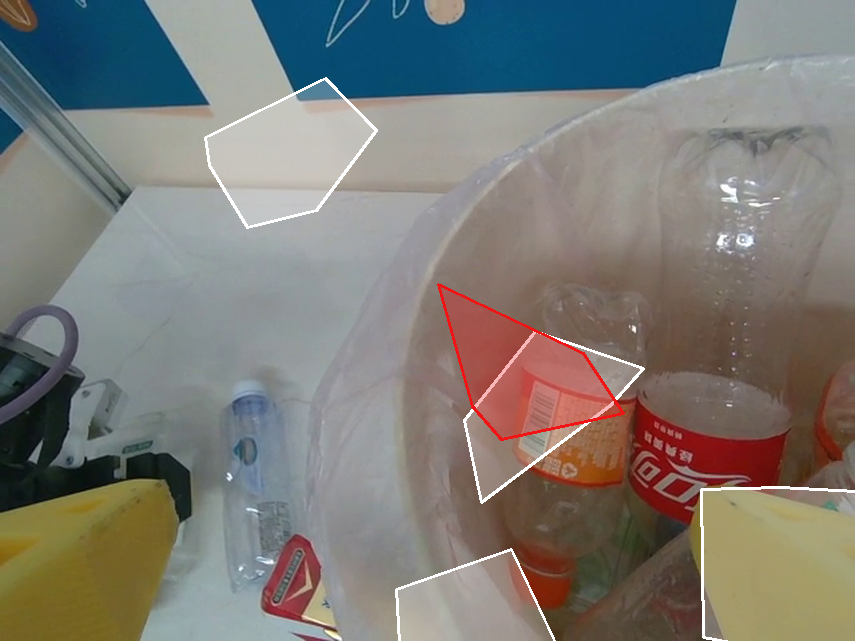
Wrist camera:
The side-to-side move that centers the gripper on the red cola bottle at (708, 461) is 4 inches to the right.
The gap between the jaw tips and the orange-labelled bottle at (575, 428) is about 6 inches.
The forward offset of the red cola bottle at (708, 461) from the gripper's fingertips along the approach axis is 4 inches.
